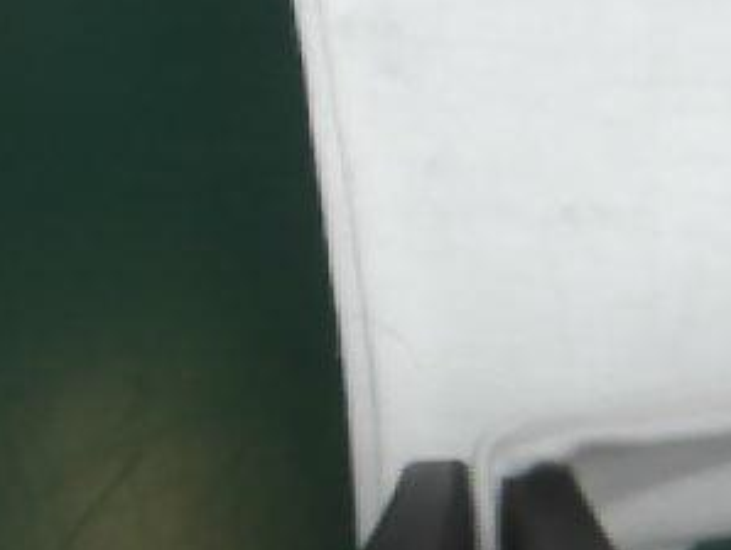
Guess how far the point at (118, 381) is from the lens. I need it in inches. Number only.
9
How far is the point at (8, 62) from the point at (271, 376) in inches? Number only.
3
Tell me how far it is between the point at (143, 33) and the point at (293, 259). I need it in inches. Number only.
2
How far into the scene is the point at (133, 298), counting from the camera in inches? Number only.
9
Camera distance of the point at (143, 33) in inches? Number only.
9
What distance separates the point at (47, 421) from the camera in inches? Number only.
9
